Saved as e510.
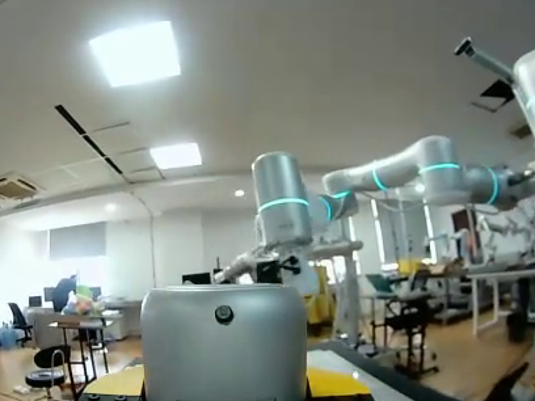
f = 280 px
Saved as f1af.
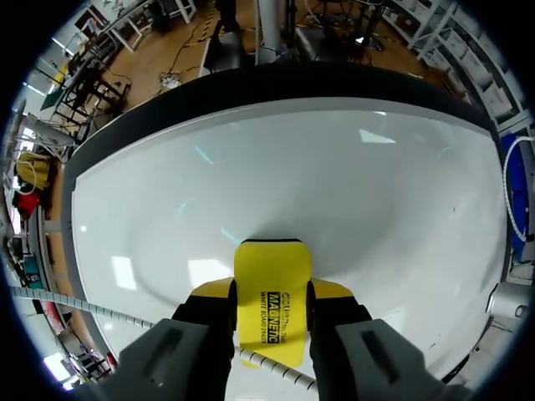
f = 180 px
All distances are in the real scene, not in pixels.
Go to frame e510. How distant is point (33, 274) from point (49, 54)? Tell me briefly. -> The distance is about 5.01 m.
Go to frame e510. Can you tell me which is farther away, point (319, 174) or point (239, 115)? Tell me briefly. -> Probably point (319, 174).
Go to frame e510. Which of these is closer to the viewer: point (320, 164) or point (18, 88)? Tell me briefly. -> Point (18, 88) is closer to the camera.
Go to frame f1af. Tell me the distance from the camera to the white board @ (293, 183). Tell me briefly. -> The camera is 0.14 m from the white board @ (293, 183).
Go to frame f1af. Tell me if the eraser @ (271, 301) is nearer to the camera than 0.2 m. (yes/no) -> Yes
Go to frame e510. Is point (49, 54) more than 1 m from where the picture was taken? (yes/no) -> Yes
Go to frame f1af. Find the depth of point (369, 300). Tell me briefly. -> Looks like 0.12 m.
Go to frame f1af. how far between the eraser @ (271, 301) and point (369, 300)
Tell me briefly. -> It comes to 0.10 m.
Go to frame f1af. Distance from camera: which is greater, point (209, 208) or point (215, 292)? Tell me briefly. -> That's point (209, 208).
